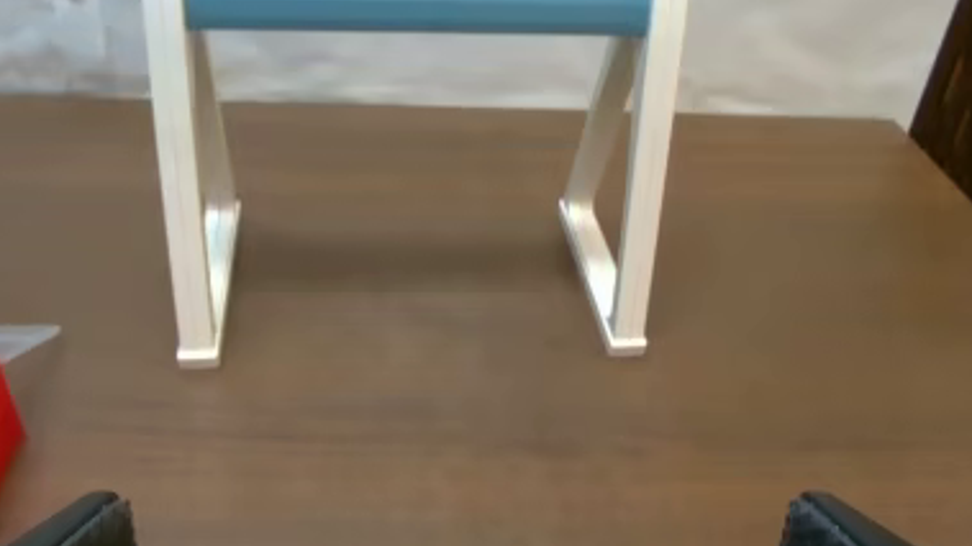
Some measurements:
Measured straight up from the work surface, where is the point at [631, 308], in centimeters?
3.8
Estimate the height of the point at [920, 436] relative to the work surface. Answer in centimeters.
0.0
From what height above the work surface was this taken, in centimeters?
40.8
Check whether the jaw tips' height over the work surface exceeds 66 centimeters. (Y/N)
N
